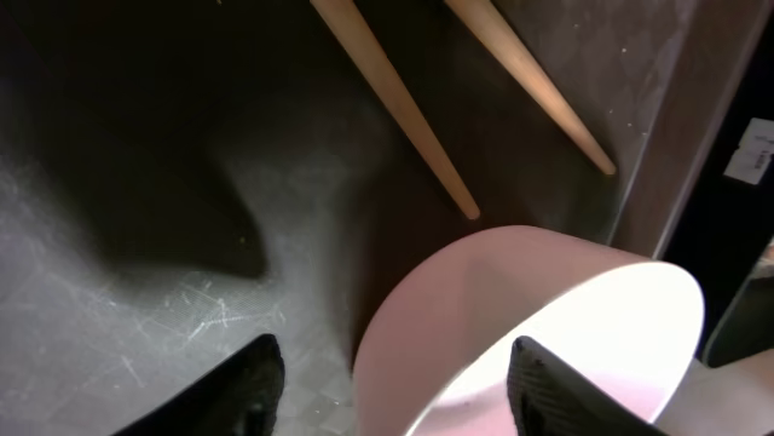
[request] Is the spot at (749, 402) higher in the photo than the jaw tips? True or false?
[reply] False
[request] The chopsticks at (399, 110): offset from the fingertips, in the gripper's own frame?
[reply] 0.3 centimeters right, 5.3 centimeters up, 3.0 centimeters forward
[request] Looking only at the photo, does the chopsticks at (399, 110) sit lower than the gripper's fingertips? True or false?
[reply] False
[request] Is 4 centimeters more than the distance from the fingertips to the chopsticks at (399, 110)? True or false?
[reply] False
